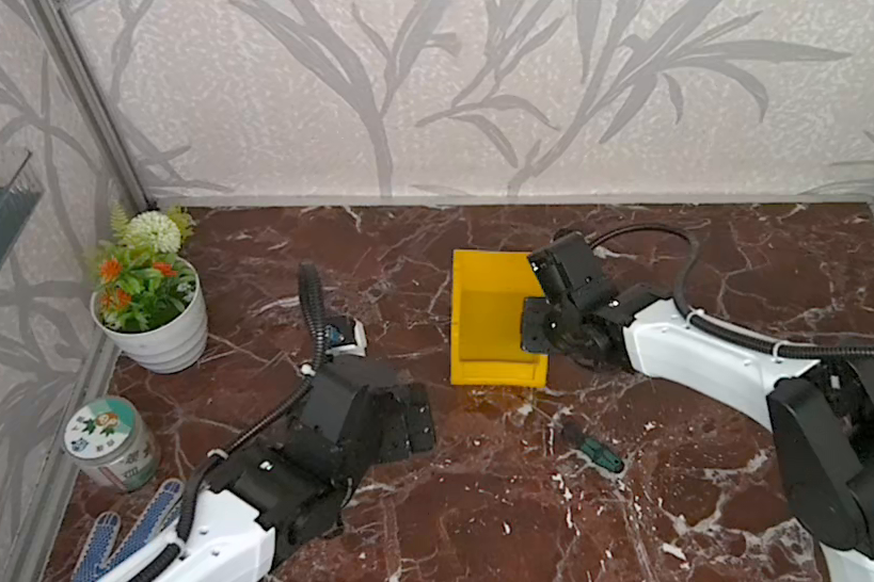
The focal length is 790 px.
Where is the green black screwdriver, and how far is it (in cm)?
(604, 452), 94.3 cm
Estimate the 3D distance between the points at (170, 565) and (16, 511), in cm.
59.6
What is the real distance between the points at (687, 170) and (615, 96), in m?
0.193
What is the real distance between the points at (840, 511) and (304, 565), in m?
0.583
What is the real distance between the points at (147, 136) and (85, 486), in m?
0.516
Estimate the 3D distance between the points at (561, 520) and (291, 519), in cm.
42.9
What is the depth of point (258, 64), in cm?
108.3
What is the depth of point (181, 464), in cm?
95.7
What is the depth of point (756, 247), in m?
1.181
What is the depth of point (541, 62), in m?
1.090
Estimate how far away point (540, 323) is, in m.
0.907
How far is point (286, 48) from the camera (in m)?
1.064
